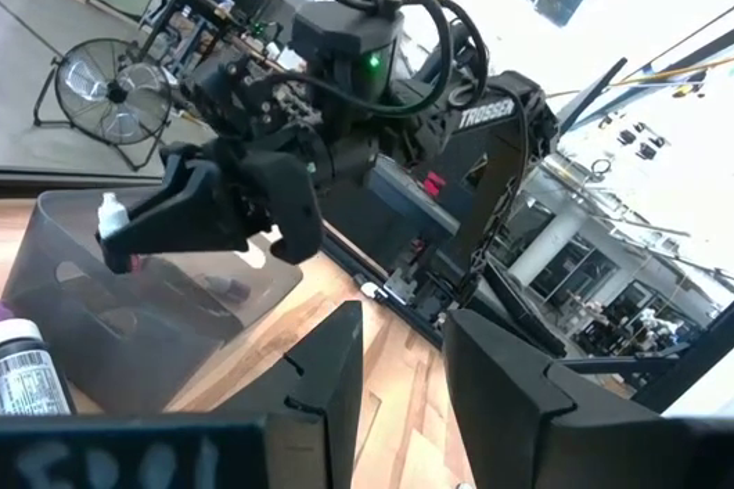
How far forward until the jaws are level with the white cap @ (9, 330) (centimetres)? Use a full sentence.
Counting only the direction the gripper points, the white cap @ (9, 330) is ahead of the jaw tips by 10 centimetres.
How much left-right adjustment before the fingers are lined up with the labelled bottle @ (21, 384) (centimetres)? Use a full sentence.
The left/right gap between the gripper fingers and the labelled bottle @ (21, 384) measures 17 centimetres to the left.
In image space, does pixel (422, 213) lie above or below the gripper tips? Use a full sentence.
In the photo, pixel (422, 213) is above the gripper tips.
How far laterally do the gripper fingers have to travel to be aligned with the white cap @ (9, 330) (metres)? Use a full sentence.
Measured sideways from the fingers, the position of the white cap @ (9, 330) is 0.19 metres to the left.
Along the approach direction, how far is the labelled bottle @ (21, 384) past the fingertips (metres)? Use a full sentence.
Projected onto the approach axis, the distance from the fingertips to the labelled bottle @ (21, 384) comes to 0.07 metres.
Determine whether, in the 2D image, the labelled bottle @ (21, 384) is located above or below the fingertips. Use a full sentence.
In the 2D image, the labelled bottle @ (21, 384) is below the fingertips.
